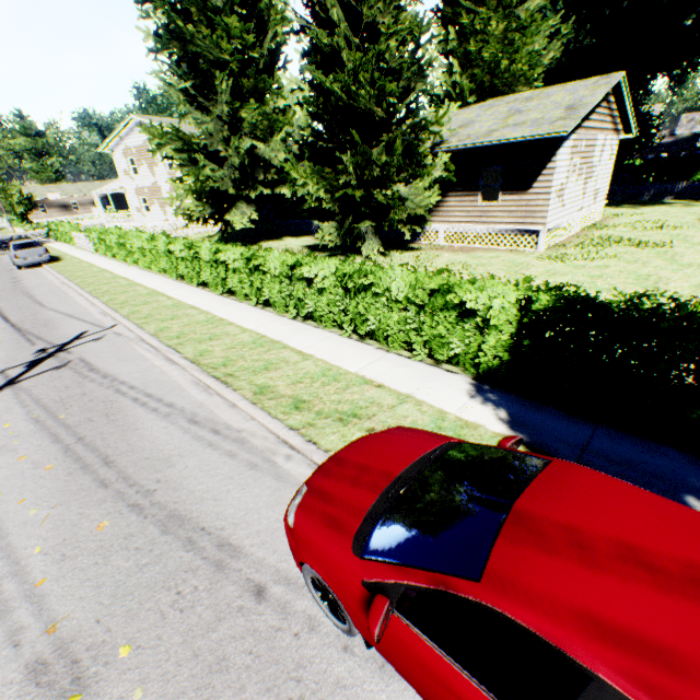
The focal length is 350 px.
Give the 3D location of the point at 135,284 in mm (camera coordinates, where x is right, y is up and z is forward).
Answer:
(-9652, 2923, 15719)

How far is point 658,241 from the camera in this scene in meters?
15.4

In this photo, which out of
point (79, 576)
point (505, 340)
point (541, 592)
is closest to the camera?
point (541, 592)

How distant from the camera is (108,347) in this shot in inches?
383

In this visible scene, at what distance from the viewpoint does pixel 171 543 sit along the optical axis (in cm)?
413

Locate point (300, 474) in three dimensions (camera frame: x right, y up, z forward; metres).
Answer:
(-0.70, -1.76, 4.95)

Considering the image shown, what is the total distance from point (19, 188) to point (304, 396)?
70.1m

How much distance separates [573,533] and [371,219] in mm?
16400

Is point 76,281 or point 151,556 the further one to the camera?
point 76,281

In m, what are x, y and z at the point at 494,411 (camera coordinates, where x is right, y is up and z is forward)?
(2.34, -1.00, 5.66)

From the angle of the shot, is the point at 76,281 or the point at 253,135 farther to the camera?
the point at 253,135

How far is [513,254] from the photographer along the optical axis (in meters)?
15.5

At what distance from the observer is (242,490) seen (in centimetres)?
476

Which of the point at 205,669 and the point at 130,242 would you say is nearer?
the point at 205,669

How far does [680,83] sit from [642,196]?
33.2 feet

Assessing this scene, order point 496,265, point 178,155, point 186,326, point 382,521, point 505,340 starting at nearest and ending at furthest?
point 382,521 < point 505,340 < point 186,326 < point 496,265 < point 178,155

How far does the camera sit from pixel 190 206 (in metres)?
21.8

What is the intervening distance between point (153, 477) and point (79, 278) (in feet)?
58.9

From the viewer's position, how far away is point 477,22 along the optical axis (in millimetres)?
17375

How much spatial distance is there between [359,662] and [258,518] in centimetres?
190

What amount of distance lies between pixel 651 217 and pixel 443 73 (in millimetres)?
15145

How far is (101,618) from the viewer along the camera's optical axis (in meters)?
3.44

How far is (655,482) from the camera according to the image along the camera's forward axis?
421 centimetres
